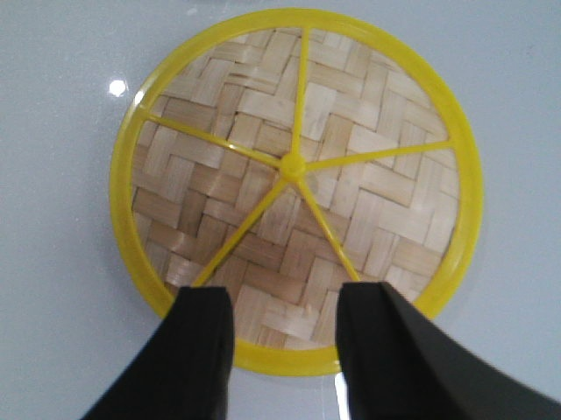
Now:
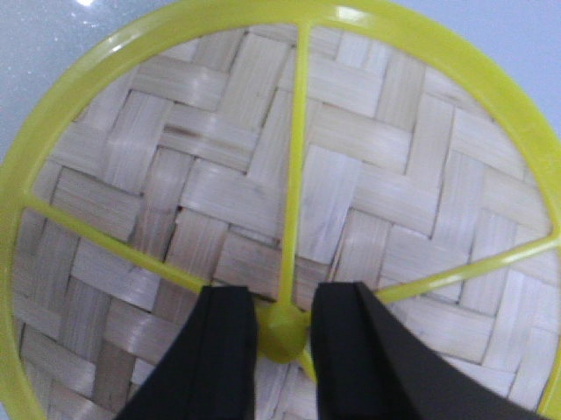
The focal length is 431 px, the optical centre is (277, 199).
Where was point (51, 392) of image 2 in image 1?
[151, 226]
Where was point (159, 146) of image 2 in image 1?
[225, 83]
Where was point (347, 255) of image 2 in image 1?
[328, 137]
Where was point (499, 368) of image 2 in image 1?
[420, 212]
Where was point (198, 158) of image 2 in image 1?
[247, 88]
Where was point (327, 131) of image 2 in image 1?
[318, 76]
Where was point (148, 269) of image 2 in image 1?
[218, 144]
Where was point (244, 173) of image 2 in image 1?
[273, 95]
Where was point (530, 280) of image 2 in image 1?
[436, 162]
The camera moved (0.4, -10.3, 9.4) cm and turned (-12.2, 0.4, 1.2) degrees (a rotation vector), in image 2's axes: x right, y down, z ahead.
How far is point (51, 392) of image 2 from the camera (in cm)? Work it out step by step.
Match in image 1: (151, 226)
Lens distortion: small
With the camera's turn undone = (151, 226) rotated by (12.2, -0.4, -1.2) degrees = (146, 136)
Shift in y = 136 - 392 = -256 px
Pixels from centre = 136 - 199 = -63 px
Depth = (focal length * move down - pixels from centre * move ahead) / shift = (431 * (-10.3) - (-63) * 9.4) / (-256) = (-4439.3 - (-592.2)) / (-256) = -3847.1 / (-256) = 15.0 cm
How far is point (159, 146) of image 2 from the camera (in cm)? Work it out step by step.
Match in image 1: (225, 83)
Lens distortion: small
With the camera's turn undone = (225, 83) rotated by (12.2, -0.4, -1.2) degrees = (214, -22)
Shift in y = -22 - 146 = -168 px
Pixels from centre = -22 - 199 = -221 px
Depth = (focal length * move down - pixels from centre * move ahead) / shift = (431 * (-10.3) - (-221) * 9.4) / (-168) = (-4439.3 - (-2077.4)) / (-168) = -2361.9 / (-168) = 14.1 cm
